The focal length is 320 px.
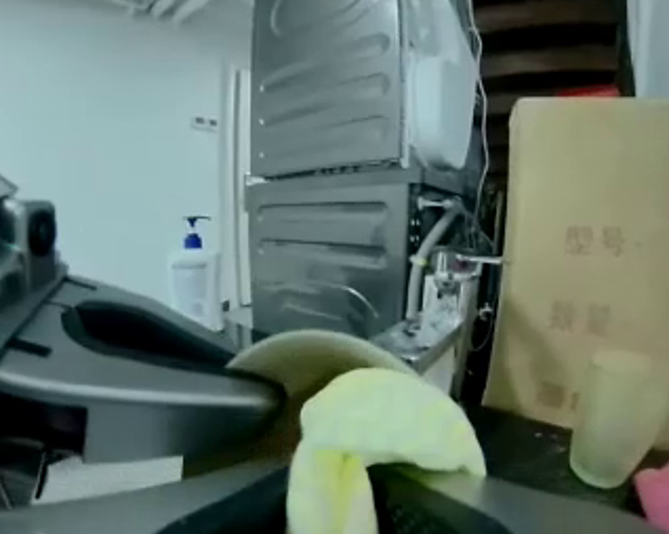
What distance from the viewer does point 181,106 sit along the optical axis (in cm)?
201.2

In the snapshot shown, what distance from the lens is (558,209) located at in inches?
9.97

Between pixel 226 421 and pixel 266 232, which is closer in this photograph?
pixel 226 421

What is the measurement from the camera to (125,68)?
167.6 centimetres

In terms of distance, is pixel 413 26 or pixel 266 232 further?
pixel 266 232

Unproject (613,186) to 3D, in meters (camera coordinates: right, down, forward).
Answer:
(0.239, -0.074, 0.219)

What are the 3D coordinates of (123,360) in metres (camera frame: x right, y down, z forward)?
(-0.070, 0.030, 0.090)

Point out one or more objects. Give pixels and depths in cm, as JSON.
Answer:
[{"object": "crumpled yellow cloth", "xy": [367, 444], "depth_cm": 7.4}]

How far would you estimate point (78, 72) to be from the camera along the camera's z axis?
4.821 ft

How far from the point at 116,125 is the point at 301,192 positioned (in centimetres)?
176.6

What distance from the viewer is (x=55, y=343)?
3.13 inches

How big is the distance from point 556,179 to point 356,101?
49.3 cm

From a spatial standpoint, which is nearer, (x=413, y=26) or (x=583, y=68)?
(x=413, y=26)

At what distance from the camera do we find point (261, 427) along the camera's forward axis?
115mm

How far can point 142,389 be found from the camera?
3.27 inches

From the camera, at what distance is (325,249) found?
2.419 ft

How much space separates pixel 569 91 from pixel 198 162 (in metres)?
2.429

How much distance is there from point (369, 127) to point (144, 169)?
6.119 feet
